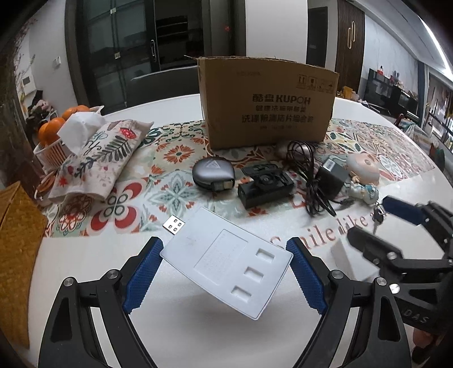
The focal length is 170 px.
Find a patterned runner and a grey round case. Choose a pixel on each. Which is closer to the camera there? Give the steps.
Patterned runner: at (170, 158), depth ~ 27.7 cm
Grey round case: at (212, 171), depth ~ 20.7 cm
Depths: 20.7 < 27.7
Closer: grey round case
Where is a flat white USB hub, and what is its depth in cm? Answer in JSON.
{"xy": [226, 266], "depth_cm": 9.6}
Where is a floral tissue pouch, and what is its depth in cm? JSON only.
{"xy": [99, 158], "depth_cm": 20.2}
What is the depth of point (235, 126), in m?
0.25
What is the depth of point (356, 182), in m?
0.21
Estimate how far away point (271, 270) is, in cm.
9.2
